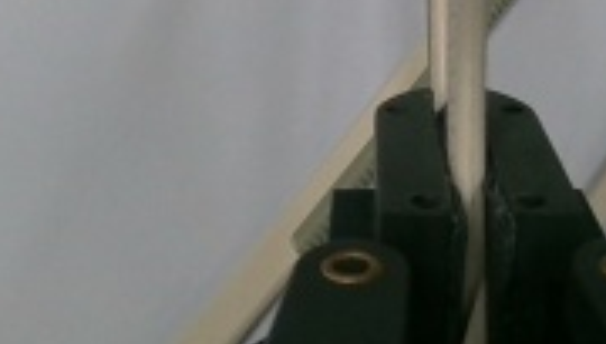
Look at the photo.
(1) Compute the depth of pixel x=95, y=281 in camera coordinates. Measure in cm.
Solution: 19 cm
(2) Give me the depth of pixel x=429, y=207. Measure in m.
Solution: 0.08 m
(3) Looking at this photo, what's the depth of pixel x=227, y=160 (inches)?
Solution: 8 in
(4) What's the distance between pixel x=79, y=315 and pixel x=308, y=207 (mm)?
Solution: 63 mm
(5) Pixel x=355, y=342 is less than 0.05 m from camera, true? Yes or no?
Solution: no
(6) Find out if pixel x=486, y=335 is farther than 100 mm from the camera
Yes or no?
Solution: no
